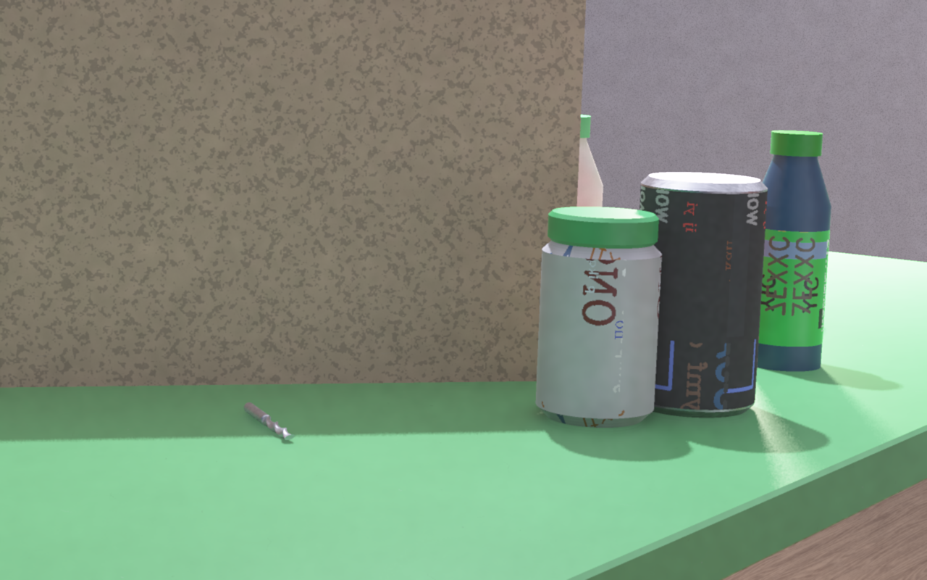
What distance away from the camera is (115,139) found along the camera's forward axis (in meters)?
0.963

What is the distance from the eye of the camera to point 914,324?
128.0 centimetres

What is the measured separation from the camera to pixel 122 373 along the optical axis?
3.224 feet

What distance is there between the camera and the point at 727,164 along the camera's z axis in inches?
213.14

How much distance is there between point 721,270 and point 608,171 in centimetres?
491.2

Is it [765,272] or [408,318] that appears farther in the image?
[765,272]

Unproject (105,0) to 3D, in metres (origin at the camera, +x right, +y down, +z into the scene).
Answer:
(-0.185, -0.149, 0.951)

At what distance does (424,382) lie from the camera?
1021 mm

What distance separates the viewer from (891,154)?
4.930m

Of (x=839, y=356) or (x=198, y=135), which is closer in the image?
(x=198, y=135)

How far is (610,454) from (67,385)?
0.301 meters

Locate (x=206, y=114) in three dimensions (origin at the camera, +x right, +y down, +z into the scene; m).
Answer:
(-0.135, -0.092, 0.972)

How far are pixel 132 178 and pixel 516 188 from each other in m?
0.209

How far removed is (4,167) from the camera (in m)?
0.952

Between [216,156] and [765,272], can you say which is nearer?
[216,156]

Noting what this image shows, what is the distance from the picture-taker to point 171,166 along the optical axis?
97.2 centimetres

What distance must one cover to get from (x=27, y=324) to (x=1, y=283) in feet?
0.084

